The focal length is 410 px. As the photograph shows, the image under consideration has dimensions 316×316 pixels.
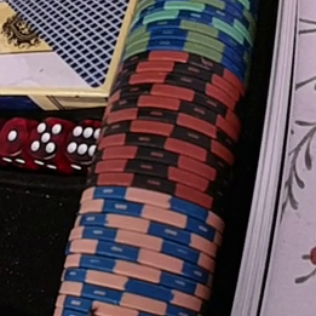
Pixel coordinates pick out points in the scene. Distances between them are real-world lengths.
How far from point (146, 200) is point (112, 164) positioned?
12 millimetres

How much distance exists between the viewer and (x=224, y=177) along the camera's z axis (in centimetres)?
9.7

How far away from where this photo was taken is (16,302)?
13.3 cm

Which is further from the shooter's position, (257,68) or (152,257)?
(257,68)

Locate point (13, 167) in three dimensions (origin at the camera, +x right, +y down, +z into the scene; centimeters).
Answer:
(-5.3, 0.3, 14.6)

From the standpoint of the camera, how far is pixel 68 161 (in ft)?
0.436

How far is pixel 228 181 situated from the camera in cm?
10.0

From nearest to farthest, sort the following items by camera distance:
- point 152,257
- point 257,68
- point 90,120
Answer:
1. point 152,257
2. point 257,68
3. point 90,120

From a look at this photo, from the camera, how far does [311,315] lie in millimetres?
108

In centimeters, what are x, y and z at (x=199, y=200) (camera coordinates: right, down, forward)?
(0.9, 0.9, 9.2)

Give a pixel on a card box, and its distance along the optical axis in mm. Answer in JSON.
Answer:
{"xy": [50, 28], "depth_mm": 142}

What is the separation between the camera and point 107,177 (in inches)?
3.76

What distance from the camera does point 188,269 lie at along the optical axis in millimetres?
88

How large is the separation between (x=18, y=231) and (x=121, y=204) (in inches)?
2.72

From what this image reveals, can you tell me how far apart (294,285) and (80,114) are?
0.087 metres

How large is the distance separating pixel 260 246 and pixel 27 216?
0.088 m

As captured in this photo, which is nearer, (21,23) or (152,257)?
(152,257)

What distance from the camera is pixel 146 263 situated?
87 mm
